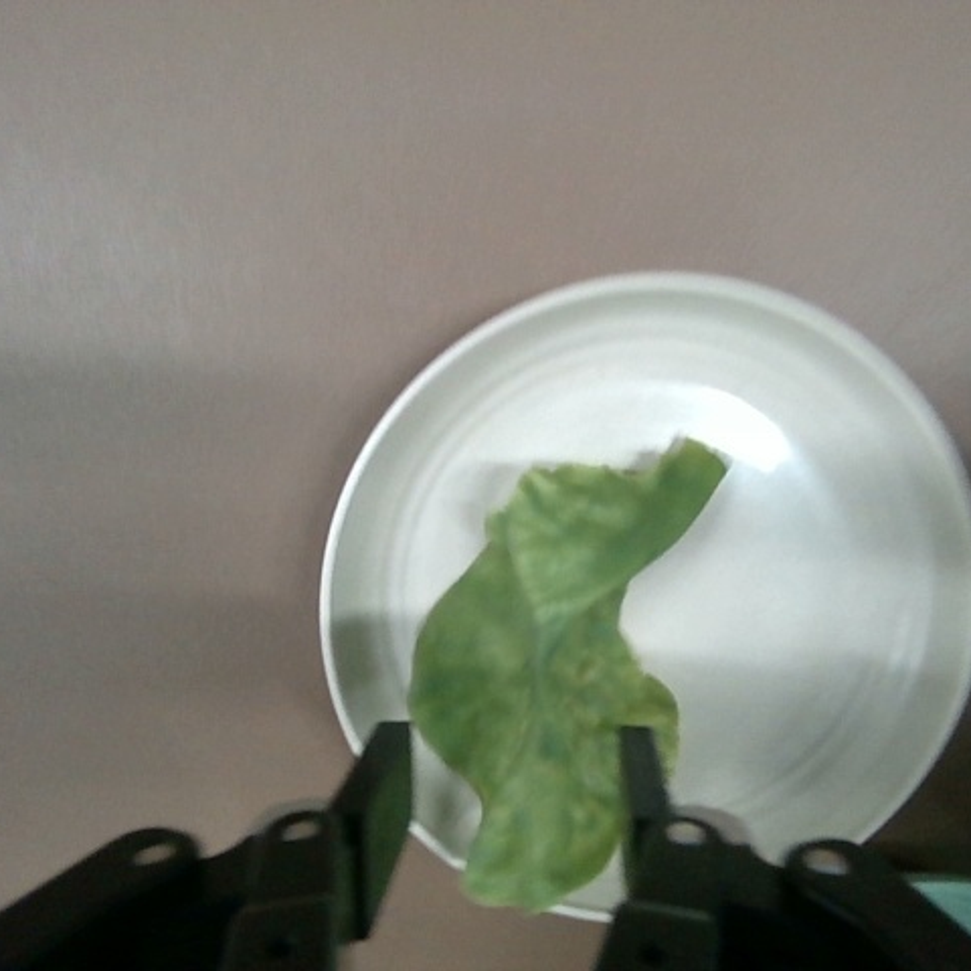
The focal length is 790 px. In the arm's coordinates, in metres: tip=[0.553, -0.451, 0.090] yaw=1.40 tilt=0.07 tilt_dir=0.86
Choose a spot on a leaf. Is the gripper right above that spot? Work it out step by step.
Leaf: pixel (547, 678)
Where the gripper would land: (513, 741)
Offset right in the image ≈ 0.009 m
Offset up in the image ≈ 0.012 m
Image right, in the arm's axes = (cos(yaw), sin(yaw)) = (cos(1.40), sin(1.40)) = (0.170, 0.985)
Image up, in the arm's axes = (-sin(yaw), cos(yaw)) = (-0.985, 0.170)
Move = offset right × image right + offset up × image up = 0.009 × (0.170, 0.985) + 0.012 × (-0.985, 0.170) = (-0.010, 0.011) m
Goal = tip + move = (0.553, -0.451) + (-0.010, 0.011) = (0.543, -0.440) m
Distance to move = √((-0.010)² + 0.011²) = 0.015 m
Lined up (within 0.02 m)? 0.015 < 0.02, so yes
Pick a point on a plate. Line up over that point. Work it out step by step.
Plate: pixel (818, 609)
Where the gripper would land: (513, 741)
Offset right in the image ≈ 0.097 m
Offset up in the image ≈ 0.012 m
Image right, in the arm's axes = (cos(yaw), sin(yaw)) = (cos(1.40), sin(1.40)) = (0.170, 0.985)
Image up, in the arm's axes = (-sin(yaw), cos(yaw)) = (-0.985, 0.170)
Move = offset right × image right + offset up × image up = 0.097 × (0.170, 0.985) + 0.012 × (-0.985, 0.170) = (0.005, 0.098) m
Goal = tip + move = (0.553, -0.451) + (0.005, 0.098) = (0.558, -0.353) m
Distance to move = √(0.005² + 0.098²) = 0.098 m
Already lined up (within 0.02 m)? 0.098 ≥ 0.02, so no
